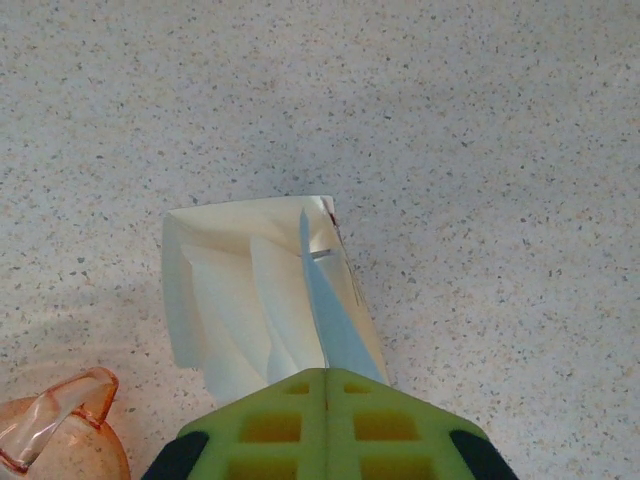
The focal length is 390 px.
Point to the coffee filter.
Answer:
[255,290]

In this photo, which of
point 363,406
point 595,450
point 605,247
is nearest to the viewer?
point 363,406

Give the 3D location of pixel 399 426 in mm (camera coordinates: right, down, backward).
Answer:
(14, 33, -71)

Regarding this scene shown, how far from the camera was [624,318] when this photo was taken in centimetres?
25.5

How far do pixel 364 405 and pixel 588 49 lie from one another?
0.36m

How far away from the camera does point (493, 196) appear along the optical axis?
0.27m

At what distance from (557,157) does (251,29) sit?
0.24 meters

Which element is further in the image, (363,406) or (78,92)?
(78,92)

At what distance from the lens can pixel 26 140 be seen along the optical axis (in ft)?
0.84

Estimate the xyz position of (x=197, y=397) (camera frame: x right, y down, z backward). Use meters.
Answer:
(-0.072, 0.089, -0.226)

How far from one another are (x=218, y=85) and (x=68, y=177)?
0.12 metres

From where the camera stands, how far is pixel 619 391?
24.3 centimetres

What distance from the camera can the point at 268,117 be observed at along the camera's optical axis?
0.898ft

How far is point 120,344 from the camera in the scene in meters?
0.23

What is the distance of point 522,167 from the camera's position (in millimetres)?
277

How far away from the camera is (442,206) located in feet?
0.87

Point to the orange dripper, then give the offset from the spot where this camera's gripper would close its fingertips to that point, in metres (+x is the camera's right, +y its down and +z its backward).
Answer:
[52,428], offset (-0.108, 0.039, -0.061)

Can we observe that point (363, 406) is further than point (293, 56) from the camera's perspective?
No

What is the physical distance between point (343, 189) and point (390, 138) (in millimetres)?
52
